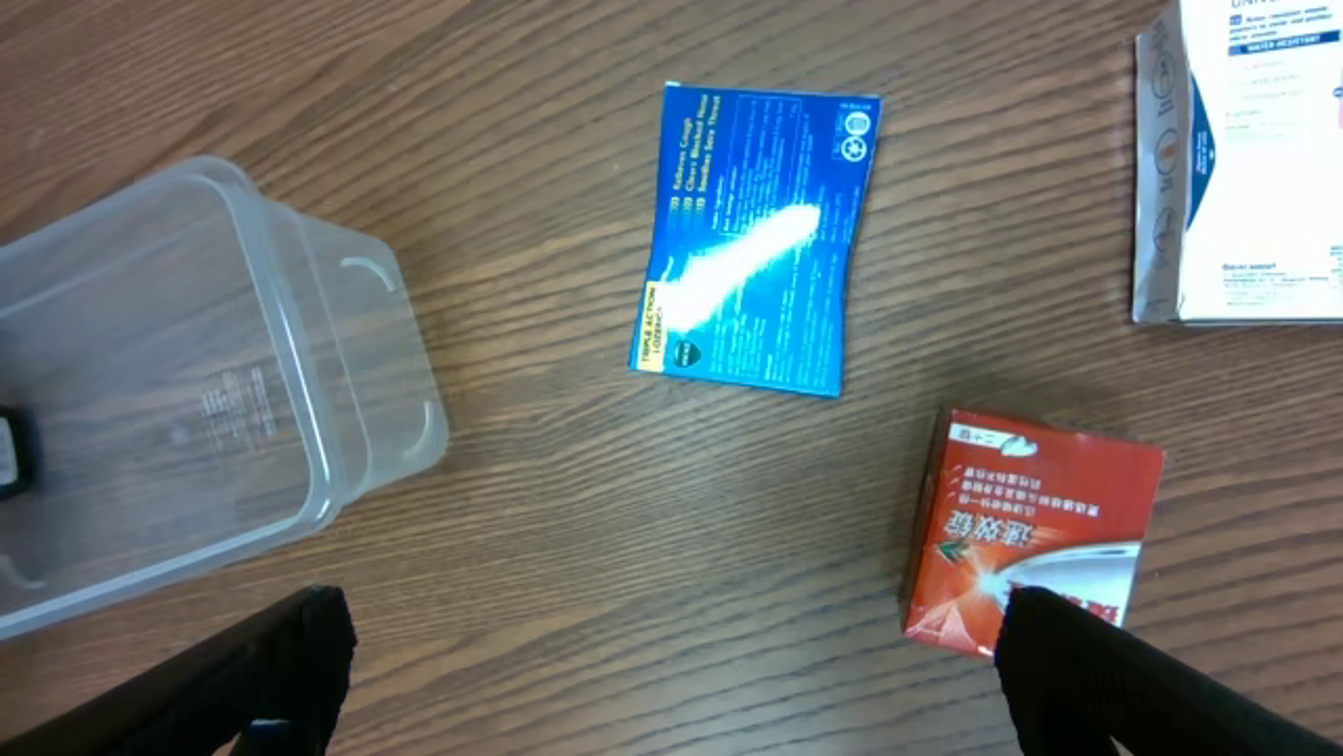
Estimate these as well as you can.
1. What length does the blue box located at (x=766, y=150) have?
about 11.0cm
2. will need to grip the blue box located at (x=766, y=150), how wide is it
about 7.3cm
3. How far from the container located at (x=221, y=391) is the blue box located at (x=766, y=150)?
about 29.5cm
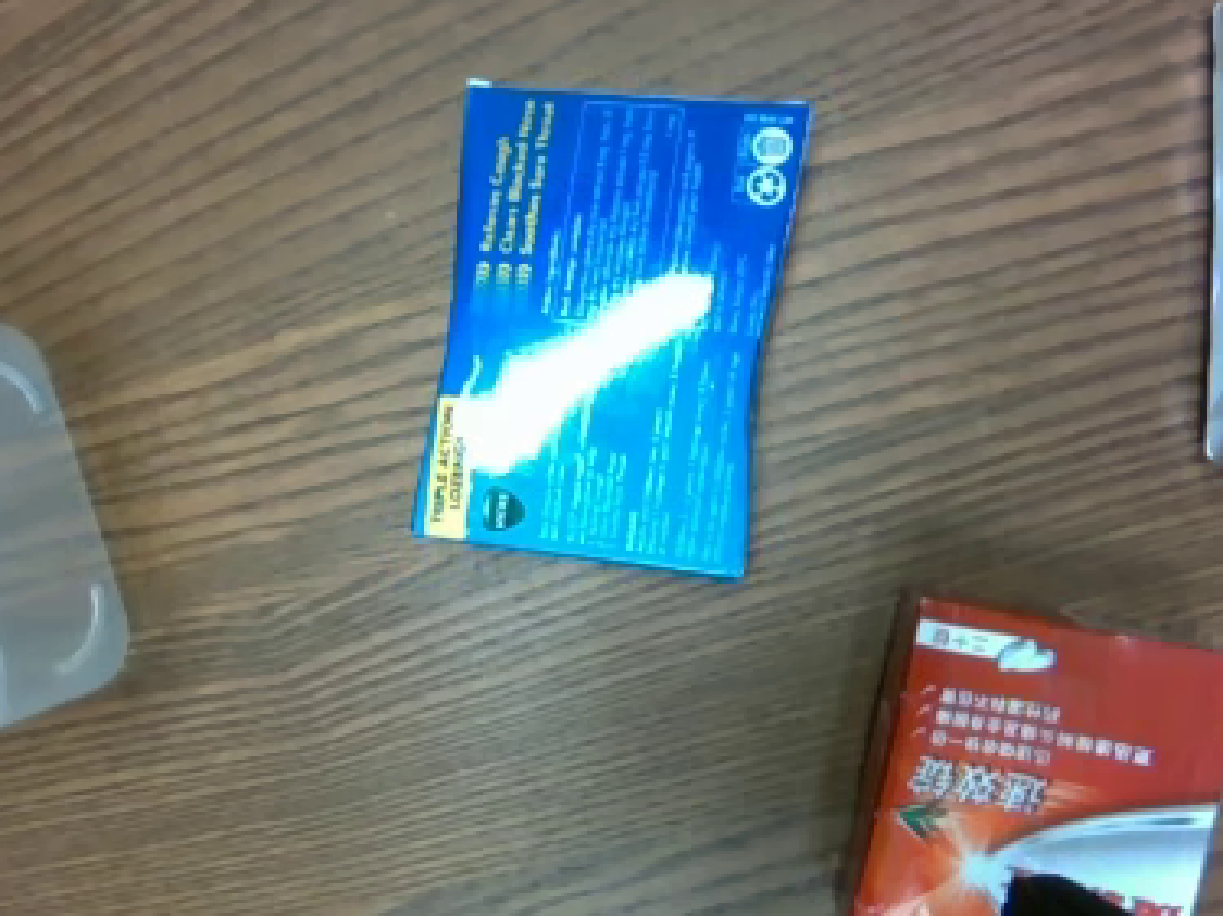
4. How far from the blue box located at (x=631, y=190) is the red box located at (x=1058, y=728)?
about 15.5cm
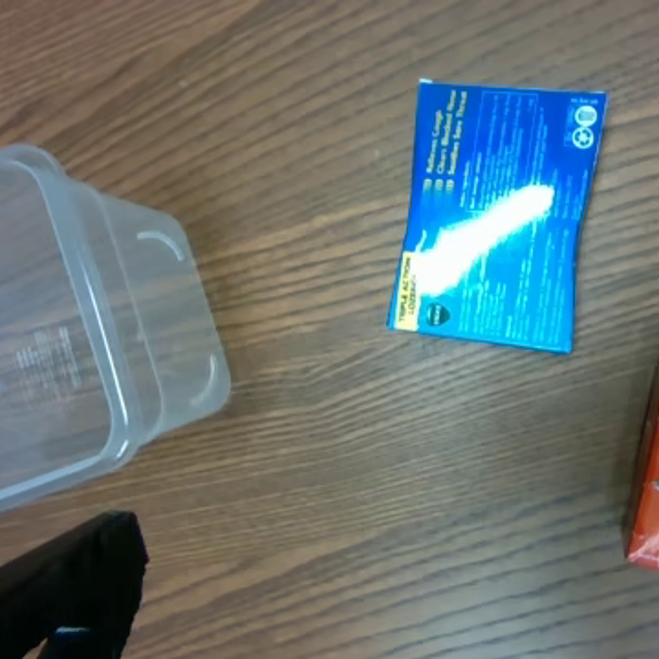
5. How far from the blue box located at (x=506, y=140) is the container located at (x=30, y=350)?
about 29.7cm
